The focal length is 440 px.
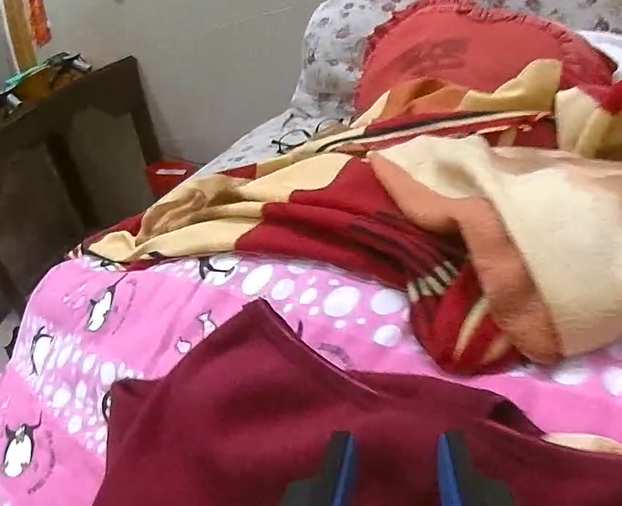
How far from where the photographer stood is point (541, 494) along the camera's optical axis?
11.0cm

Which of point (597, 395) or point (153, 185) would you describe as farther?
point (153, 185)

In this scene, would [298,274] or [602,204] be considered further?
[298,274]

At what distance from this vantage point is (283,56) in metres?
1.220

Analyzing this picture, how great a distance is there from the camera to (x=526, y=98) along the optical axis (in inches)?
13.08

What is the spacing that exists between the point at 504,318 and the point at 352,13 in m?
0.761

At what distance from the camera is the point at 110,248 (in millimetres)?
446

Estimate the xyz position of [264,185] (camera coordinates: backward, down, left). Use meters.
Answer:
(-0.347, -0.054, 0.038)

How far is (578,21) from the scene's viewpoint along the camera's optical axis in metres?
0.533

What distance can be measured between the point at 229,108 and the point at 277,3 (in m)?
0.412

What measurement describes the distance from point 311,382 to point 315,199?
0.155m

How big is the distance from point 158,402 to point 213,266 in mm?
135

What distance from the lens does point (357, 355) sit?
21.3 centimetres

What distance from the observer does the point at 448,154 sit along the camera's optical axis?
261 millimetres

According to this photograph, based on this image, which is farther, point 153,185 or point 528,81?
point 153,185

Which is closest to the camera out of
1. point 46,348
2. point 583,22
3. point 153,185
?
point 46,348

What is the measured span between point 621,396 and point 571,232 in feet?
0.255

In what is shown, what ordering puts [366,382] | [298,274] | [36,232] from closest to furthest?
[366,382], [298,274], [36,232]

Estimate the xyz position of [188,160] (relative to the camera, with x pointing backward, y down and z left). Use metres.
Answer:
(-1.664, -0.369, 0.487)

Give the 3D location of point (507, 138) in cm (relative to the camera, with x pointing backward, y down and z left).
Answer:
(-33.2, -10.1, -15.7)

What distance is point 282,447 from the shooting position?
0.147 m

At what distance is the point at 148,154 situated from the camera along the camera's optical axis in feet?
5.699

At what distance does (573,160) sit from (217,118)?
1.420m
